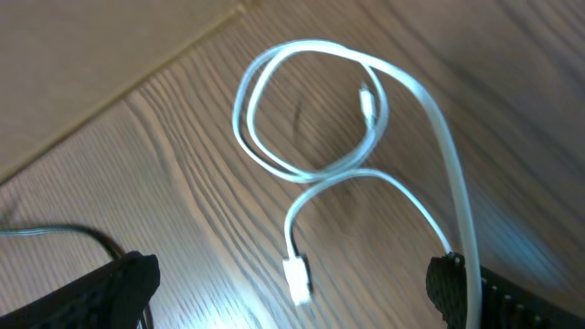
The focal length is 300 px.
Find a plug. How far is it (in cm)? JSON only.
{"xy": [295, 266], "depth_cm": 20.6}
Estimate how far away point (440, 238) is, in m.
0.200
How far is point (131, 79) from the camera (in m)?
0.250
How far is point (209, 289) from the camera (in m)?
0.211
